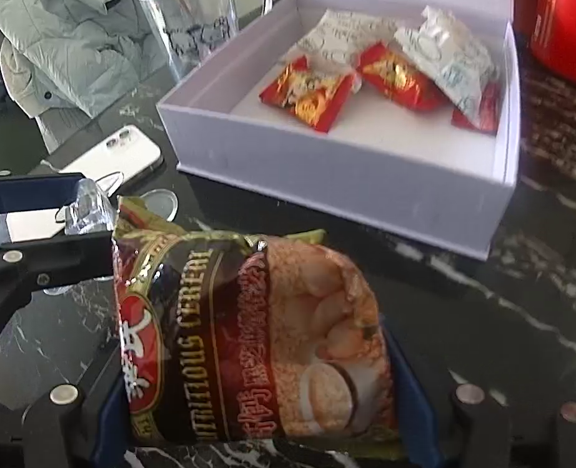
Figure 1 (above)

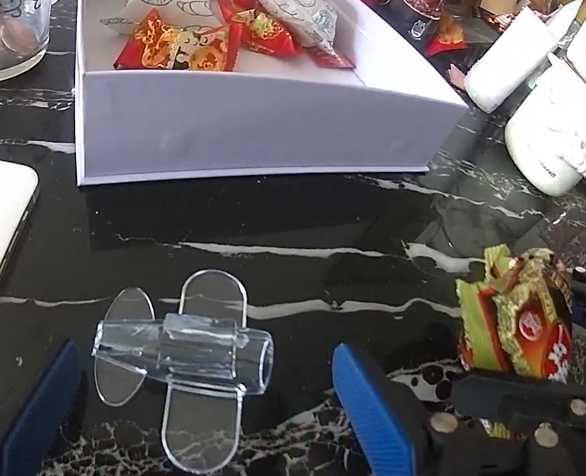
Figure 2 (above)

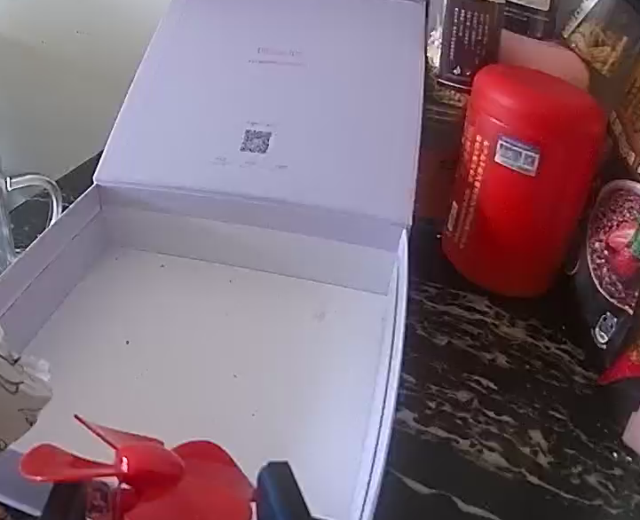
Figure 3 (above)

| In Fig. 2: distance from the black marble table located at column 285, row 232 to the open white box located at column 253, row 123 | 5.2 centimetres |
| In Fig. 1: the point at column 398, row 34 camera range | 24.4 centimetres |
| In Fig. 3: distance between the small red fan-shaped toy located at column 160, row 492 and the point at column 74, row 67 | 75.1 centimetres |
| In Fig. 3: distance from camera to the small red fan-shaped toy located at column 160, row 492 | 9.7 centimetres |
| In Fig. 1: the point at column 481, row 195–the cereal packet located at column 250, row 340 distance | 14.2 centimetres |
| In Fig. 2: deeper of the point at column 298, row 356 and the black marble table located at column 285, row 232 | The black marble table located at column 285, row 232 |
